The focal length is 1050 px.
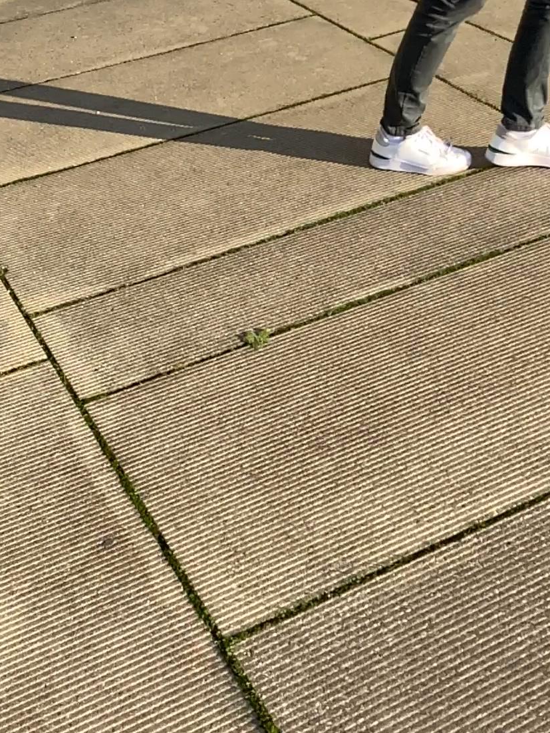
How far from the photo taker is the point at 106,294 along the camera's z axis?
8.74 feet

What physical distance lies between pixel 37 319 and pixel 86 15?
231 cm

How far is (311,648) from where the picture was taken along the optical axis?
1754 millimetres

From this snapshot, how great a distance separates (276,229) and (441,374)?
77 cm

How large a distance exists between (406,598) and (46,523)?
695mm

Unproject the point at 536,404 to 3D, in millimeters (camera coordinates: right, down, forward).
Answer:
(545, 78, 2223)

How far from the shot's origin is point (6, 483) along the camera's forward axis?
2116mm

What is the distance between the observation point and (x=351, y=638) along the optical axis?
1.77 metres

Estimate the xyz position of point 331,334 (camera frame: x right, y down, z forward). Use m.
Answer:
(0.13, -0.08, 2.47)

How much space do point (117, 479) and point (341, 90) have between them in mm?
1985

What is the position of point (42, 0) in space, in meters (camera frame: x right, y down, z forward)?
(-1.06, -1.66, 4.69)

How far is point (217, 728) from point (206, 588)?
0.28 meters

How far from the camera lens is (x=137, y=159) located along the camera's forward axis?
3295 mm

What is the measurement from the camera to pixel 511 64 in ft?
9.72

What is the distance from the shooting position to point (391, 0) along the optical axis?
431 centimetres

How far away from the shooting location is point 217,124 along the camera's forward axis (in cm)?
346

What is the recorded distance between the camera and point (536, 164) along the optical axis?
306 cm
